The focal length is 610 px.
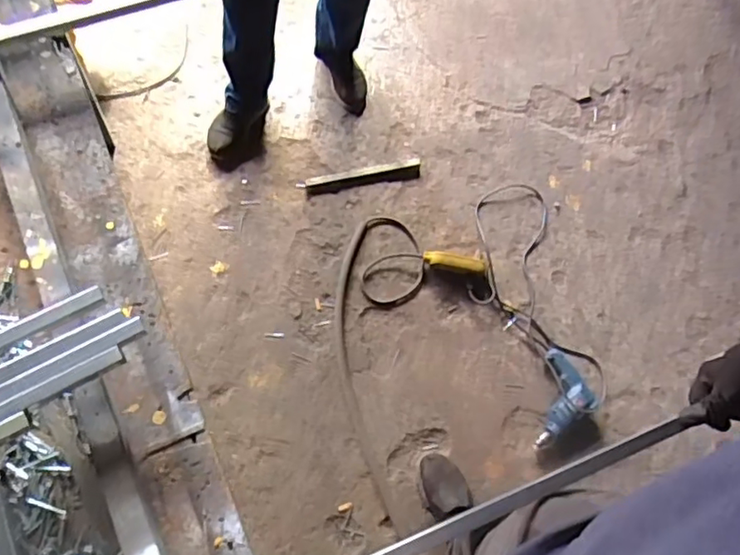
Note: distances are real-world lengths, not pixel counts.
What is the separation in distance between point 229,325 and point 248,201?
1.185 feet

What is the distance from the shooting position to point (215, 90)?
181.5 centimetres

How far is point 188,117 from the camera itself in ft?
5.869

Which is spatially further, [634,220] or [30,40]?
[634,220]

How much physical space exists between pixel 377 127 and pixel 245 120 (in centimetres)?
38.9

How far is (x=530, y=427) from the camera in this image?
1528 mm

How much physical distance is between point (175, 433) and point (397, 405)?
824mm

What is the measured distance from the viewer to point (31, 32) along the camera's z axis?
957 mm

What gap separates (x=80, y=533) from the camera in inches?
28.99

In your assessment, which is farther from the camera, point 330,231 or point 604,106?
point 604,106

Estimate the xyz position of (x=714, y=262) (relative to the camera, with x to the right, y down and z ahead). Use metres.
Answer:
(0.980, -0.041, 1.793)

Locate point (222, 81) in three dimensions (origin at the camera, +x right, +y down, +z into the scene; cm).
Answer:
(-44.5, -58.4, 180.9)

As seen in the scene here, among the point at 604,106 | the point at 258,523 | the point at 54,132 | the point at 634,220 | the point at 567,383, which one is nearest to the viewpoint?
the point at 54,132

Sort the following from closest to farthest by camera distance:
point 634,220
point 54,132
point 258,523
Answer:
point 54,132, point 258,523, point 634,220

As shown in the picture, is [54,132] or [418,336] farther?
[418,336]

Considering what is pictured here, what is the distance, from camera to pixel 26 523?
0.727 metres

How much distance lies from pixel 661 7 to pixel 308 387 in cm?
181.8

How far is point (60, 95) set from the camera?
3.095 ft

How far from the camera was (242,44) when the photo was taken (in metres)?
1.543

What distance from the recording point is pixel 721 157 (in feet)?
6.385

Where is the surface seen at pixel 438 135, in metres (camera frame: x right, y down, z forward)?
(0.200, -0.424, 1.840)

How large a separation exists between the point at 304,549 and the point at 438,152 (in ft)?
3.754

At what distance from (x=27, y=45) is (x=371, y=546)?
4.010 ft
